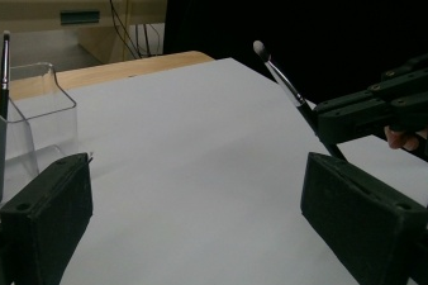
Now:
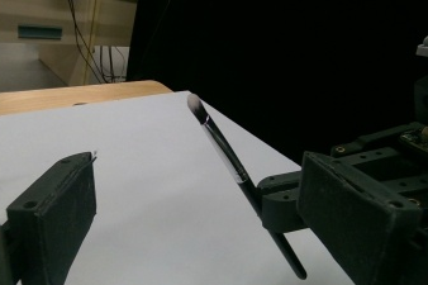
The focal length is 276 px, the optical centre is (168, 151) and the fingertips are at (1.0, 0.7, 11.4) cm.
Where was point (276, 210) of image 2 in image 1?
[331, 124]
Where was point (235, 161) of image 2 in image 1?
[293, 88]
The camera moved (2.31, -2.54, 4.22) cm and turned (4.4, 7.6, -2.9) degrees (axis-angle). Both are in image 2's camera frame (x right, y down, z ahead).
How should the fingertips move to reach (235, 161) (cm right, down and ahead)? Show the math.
Match in image 1: (293, 88)
Lens distortion: small
With the camera's turn undone = (293, 88) rotated by (-4.4, -7.6, 2.9) degrees = (252, 118)
Shift in y = 118 − 161 = -43 px
Pixels from centre = 118 − 151 = -33 px
Depth = (focal length × move down − pixels from centre × move ahead) ÷ shift = (276 × (-2.54) − (-33) × 4.22) ÷ (-43) = (-701.04 − (-139.26)) ÷ (-43) = -561.78 ÷ (-43) = 13.1 cm
Right of the camera = (x − centre x) × depth ÷ focal length = (235 − 168) × 13.1 ÷ 276 = 3.2 cm
Down from the camera = (y − centre y) × depth ÷ focal length = (161 − 151) × 13.1 ÷ 276 = 0.5 cm
Offset = (right, down, depth) − fingertips = (3.2, 0.5, 13.1) − (1.0, 0.7, 11.4) = (2.2, -0.2, 1.7) cm
Between the fingers? no
